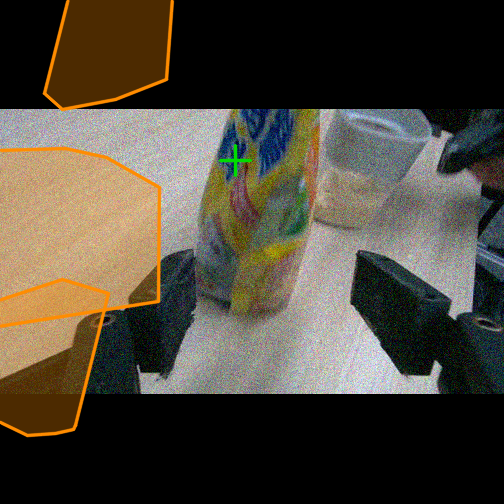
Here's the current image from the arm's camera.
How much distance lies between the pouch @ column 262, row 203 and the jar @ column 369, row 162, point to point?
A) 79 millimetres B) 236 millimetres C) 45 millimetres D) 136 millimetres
D) 136 millimetres
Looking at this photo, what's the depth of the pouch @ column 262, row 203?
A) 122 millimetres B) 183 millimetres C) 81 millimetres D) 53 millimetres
A) 122 millimetres
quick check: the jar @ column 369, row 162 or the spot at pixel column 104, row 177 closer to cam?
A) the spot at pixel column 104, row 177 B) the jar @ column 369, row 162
B) the jar @ column 369, row 162
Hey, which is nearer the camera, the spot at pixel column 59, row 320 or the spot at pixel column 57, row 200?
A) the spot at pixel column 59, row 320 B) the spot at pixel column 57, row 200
A) the spot at pixel column 59, row 320
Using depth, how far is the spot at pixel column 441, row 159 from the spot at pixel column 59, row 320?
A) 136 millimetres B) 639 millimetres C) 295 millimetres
C) 295 millimetres
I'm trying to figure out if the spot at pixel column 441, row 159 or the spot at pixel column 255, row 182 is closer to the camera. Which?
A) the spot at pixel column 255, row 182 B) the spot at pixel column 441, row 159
A) the spot at pixel column 255, row 182
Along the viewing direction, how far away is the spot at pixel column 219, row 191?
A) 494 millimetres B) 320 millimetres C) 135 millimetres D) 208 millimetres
C) 135 millimetres
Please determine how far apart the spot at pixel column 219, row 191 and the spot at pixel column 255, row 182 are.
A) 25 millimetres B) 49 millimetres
A) 25 millimetres
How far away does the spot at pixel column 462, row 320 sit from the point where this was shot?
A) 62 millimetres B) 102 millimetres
A) 62 millimetres
